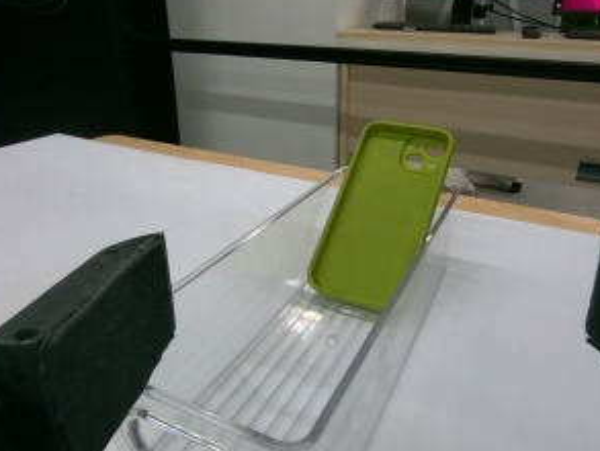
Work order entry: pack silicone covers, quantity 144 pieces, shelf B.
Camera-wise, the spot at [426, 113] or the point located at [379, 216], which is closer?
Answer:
The point located at [379, 216]
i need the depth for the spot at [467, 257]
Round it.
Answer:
15 inches
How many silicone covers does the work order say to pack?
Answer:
The work order says to pack 144 pieces.
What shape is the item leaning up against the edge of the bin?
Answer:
It is a rectangle with rounded corners.
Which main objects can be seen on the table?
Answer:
A phone case and a clear container
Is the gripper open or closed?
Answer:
The gripper is open.
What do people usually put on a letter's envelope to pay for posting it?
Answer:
A postage stamp
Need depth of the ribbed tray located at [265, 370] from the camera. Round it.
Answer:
10 inches
